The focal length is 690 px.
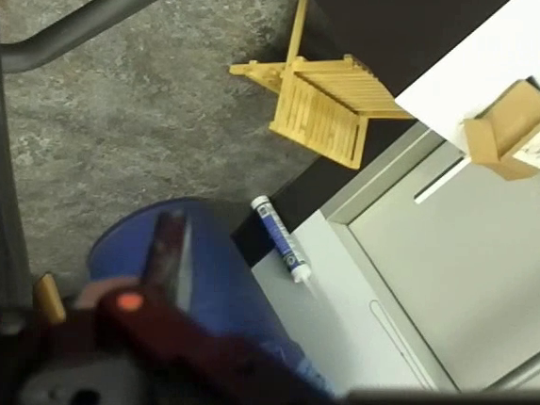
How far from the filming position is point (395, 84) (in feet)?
4.772

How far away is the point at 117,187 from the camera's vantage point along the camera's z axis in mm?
2057

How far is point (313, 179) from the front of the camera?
240.7 cm

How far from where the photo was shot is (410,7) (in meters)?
1.443

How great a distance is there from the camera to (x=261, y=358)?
3.80 inches

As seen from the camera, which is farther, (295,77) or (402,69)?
(295,77)

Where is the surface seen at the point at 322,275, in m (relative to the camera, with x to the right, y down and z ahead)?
(0.173, 0.240, 2.335)

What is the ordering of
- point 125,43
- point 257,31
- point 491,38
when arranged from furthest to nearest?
1. point 257,31
2. point 125,43
3. point 491,38

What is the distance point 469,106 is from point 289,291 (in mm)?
1026

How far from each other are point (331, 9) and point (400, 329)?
1072mm

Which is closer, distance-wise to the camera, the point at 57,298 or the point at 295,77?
the point at 295,77

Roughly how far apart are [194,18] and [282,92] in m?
0.290

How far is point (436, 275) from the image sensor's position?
2166 mm

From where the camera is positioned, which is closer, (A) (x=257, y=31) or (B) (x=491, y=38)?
(B) (x=491, y=38)

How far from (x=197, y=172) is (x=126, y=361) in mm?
2087

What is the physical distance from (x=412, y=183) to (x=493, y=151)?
2.024 feet

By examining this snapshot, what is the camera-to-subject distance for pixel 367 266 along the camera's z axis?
228.5 centimetres

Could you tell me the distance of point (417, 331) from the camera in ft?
7.178

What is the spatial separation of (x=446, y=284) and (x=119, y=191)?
102.6cm

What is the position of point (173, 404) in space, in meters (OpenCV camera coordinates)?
(-0.013, 0.028, 0.097)

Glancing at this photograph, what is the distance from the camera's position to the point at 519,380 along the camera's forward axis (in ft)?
6.232

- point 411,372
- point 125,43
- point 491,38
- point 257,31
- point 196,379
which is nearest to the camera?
point 196,379

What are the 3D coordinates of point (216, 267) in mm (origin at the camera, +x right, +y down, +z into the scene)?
(-164, 196, 2099)
